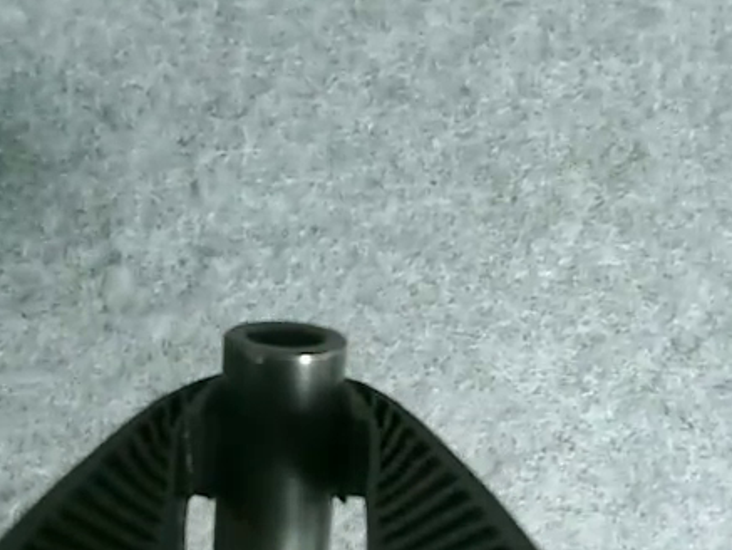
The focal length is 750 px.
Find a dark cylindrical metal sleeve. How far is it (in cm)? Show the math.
Pixel: (280, 391)
Endpoints: (219, 445), (333, 456)
Size in the image = √((333 − 219)² + (456 − 445)²) = 115 px
True size ≈ 1.8 cm
Depth = focal length × true size ÷ size in the image = 750 × 1.8 ÷ 115 = 11.7 cm
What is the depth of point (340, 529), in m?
0.225
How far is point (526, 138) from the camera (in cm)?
23.1
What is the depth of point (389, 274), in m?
0.224
